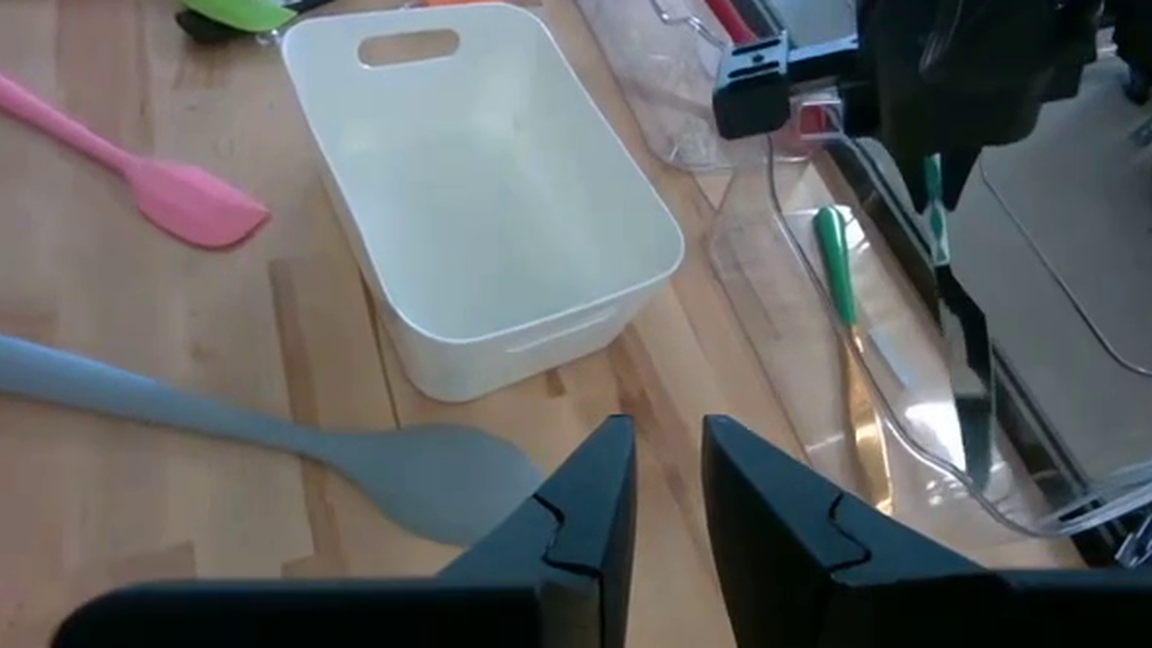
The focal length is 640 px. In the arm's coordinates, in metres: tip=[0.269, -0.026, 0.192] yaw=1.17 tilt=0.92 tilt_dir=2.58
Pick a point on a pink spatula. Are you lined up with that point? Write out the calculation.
Pink spatula: at (191, 205)
Going straight down, the gripper lands at: (545, 613)
Offset right in the image ≈ -0.198 m
Offset up in the image ≈ 0.186 m
Image right, in the arm's axes = (cos(yaw), sin(yaw)) = (cos(1.17), sin(1.17)) = (0.390, 0.921)
Image up, in the arm's axes = (-sin(yaw), cos(yaw)) = (-0.921, 0.390)
Move = offset right × image right + offset up × image up = -0.198 × (0.390, 0.921) + 0.186 × (-0.921, 0.390) = (-0.249, -0.110) m
Target = tip + move = (0.269, -0.026) + (-0.249, -0.110) = (0.020, -0.136) m
Length of the move = √((-0.249)² + (-0.110)²) = 0.272 m
Lined up (within 0.02 m)? 0.272 ≥ 0.02, so no
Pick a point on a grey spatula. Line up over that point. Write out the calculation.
Grey spatula: at (448, 477)
Going straight down, the gripper lands at: (545, 613)
Offset right in the image ≈ -0.049 m
Offset up in the image ≈ 0.057 m
Image right, in the arm's axes = (cos(yaw), sin(yaw)) = (cos(1.17), sin(1.17)) = (0.390, 0.921)
Image up, in the arm's axes = (-sin(yaw), cos(yaw)) = (-0.921, 0.390)
Move = offset right × image right + offset up × image up = -0.049 × (0.390, 0.921) + 0.057 × (-0.921, 0.390) = (-0.072, -0.023) m
Target = tip + move = (0.269, -0.026) + (-0.072, -0.023) = (0.197, -0.049) m
Length of the move = √((-0.072)² + (-0.023)²) = 0.076 m
Lined up before moving (within 0.02 m)? 0.076 ≥ 0.02, so no
